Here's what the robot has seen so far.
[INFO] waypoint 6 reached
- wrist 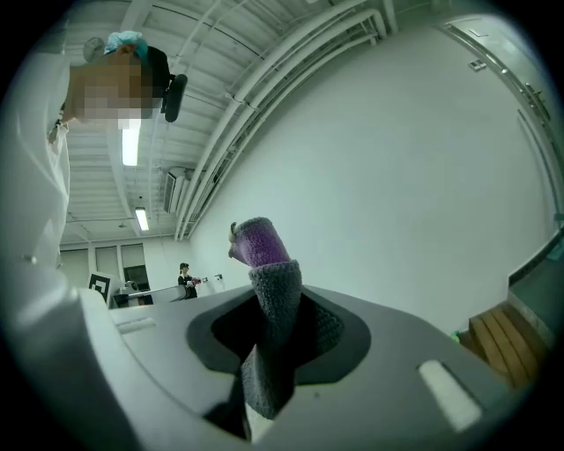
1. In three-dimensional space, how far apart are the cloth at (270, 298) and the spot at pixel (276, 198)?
133 centimeters
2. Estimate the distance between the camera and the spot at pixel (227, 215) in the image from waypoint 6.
207 centimeters
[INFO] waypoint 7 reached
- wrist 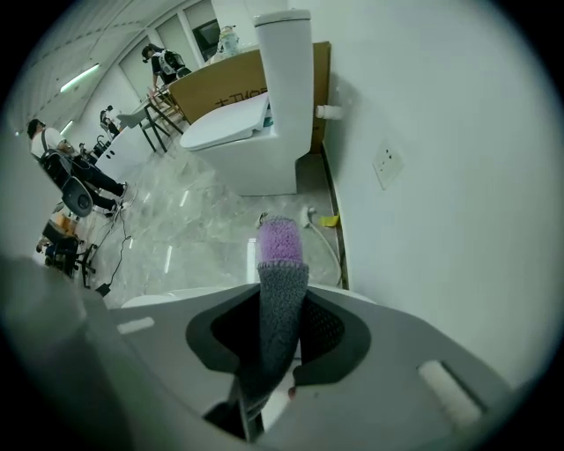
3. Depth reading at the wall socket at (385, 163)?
23 centimeters
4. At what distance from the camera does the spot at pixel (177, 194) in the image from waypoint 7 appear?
92 centimeters
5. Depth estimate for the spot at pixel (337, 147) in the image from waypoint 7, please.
53 centimeters
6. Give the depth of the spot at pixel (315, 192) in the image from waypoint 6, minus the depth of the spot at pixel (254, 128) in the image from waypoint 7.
71 centimeters
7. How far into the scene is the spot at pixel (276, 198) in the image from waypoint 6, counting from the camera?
138 centimeters
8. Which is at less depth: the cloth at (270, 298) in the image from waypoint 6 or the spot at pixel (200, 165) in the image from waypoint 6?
The cloth at (270, 298) in the image from waypoint 6
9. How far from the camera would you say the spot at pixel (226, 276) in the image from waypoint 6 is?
229 centimeters
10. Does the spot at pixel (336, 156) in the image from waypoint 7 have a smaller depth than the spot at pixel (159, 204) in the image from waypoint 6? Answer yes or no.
Yes
